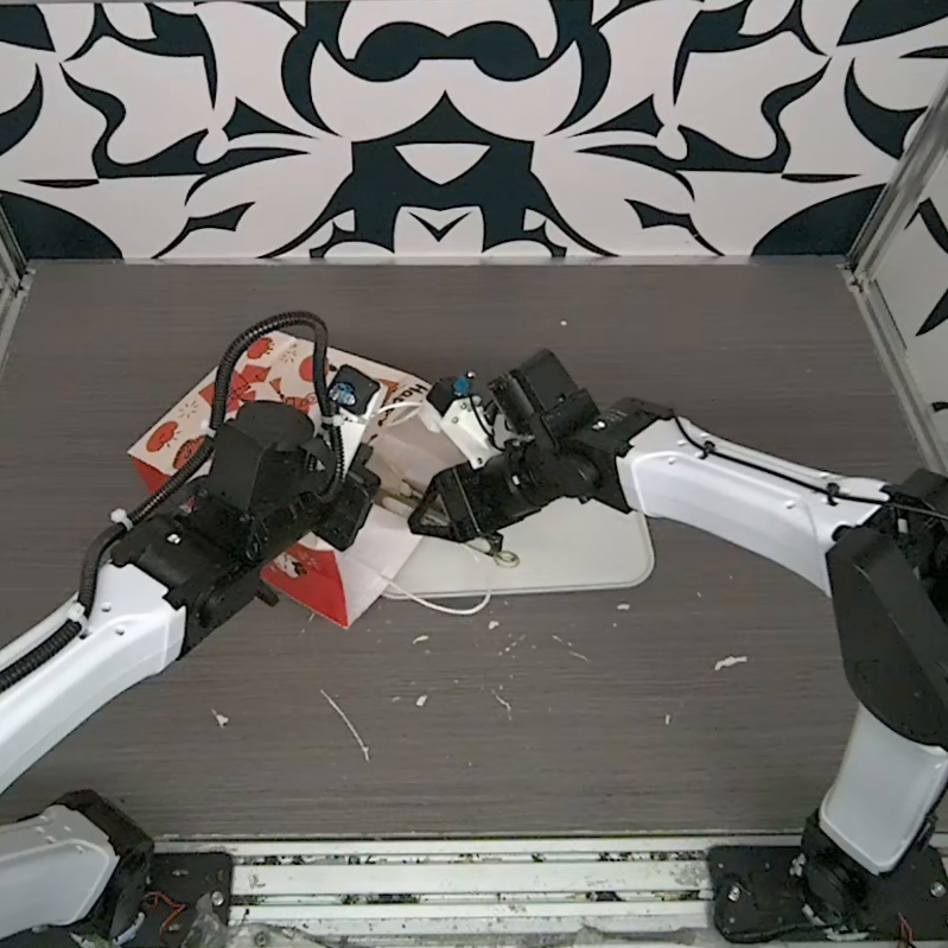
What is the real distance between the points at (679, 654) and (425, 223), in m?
0.635
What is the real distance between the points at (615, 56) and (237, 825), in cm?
89.4
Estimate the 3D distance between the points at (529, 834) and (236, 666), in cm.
31.4
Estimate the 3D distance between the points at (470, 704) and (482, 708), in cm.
1.2
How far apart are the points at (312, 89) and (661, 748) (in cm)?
80.7
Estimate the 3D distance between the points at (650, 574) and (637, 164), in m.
0.538
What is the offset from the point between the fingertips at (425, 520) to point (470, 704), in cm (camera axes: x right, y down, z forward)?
4.3, 17.3, -1.8
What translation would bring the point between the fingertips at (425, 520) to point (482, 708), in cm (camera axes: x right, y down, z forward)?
5.4, 17.7, -1.8
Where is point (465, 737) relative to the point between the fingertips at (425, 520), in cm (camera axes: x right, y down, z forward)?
3.7, 19.9, -3.0
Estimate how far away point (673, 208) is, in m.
1.225
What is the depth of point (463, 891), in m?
0.764
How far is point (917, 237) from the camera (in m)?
1.160
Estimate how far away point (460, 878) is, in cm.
76.4
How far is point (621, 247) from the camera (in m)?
1.271
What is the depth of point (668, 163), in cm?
116.6
